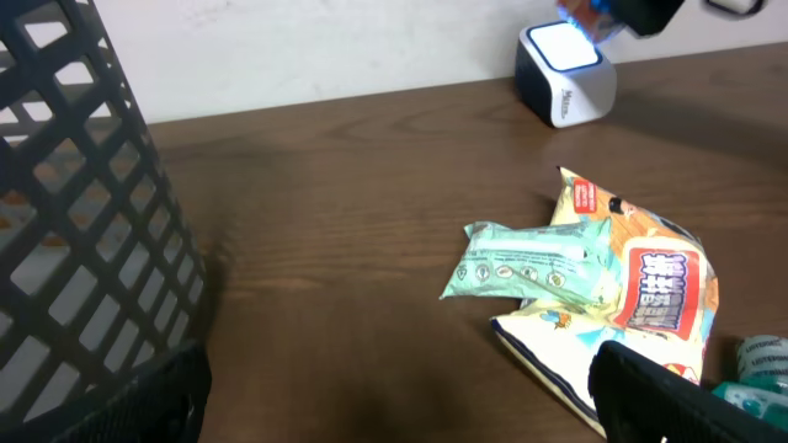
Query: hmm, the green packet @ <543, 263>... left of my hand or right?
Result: right
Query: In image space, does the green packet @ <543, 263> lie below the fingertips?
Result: no
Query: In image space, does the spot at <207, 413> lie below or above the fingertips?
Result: below
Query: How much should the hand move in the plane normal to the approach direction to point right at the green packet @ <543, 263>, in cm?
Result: right: 10.4, then down: 7.9
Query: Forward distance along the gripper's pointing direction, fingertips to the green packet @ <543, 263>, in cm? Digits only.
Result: 17.1
